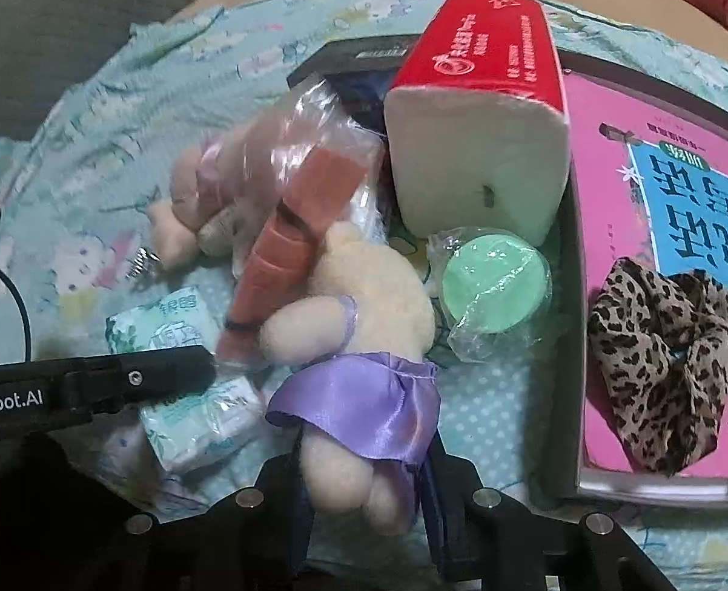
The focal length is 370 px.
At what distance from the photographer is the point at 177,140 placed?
296 millimetres

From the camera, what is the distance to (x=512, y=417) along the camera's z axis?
0.469 feet

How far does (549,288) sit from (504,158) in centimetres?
5.6

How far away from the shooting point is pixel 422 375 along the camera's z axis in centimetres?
10.4

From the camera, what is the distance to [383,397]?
0.09m

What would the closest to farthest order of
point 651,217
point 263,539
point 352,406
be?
point 263,539, point 352,406, point 651,217

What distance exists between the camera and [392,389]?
0.10m

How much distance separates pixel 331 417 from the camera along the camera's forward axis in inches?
3.35

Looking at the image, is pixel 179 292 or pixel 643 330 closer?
pixel 643 330

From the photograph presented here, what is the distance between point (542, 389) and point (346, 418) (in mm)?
102

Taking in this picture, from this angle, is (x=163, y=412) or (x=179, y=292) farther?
(x=179, y=292)

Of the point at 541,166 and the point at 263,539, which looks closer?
the point at 263,539

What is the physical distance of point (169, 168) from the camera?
271 mm

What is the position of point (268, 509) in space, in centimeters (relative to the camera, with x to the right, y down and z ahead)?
(-2.2, 4.7, 7.2)

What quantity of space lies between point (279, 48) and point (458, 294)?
1.243ft

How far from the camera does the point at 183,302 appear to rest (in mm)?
157

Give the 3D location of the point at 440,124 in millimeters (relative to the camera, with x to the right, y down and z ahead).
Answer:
(30, -68, 135)

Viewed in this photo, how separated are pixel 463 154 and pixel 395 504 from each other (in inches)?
5.20

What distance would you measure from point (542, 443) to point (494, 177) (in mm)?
115

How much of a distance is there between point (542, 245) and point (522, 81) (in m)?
0.09

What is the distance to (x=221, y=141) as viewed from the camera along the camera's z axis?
17.8 cm

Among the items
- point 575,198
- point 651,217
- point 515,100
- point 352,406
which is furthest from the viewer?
point 651,217

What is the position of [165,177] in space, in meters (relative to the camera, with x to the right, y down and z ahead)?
(-0.162, -0.100, 0.264)
